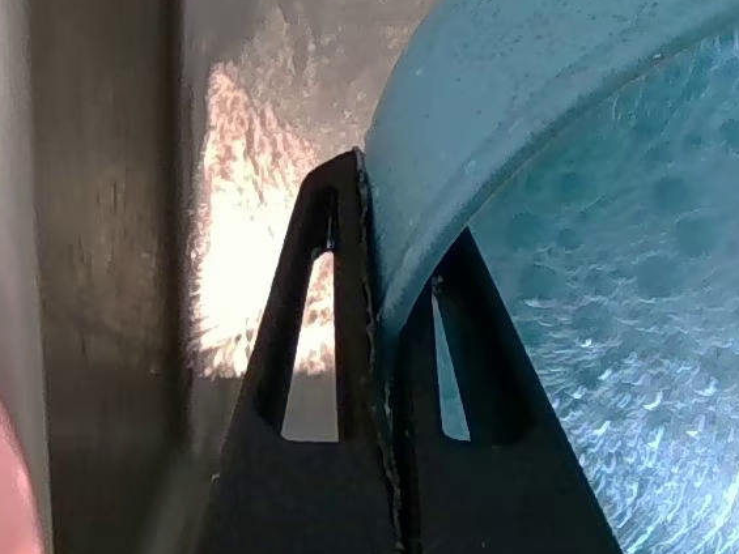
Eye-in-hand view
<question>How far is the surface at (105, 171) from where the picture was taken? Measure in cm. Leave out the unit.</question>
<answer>26.9</answer>
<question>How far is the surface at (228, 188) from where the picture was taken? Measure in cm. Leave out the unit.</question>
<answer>40.9</answer>
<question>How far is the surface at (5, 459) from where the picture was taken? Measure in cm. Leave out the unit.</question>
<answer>18.9</answer>
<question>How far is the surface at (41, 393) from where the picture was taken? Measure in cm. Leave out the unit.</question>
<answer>20.5</answer>
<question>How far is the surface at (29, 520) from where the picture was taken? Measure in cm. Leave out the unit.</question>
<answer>19.6</answer>
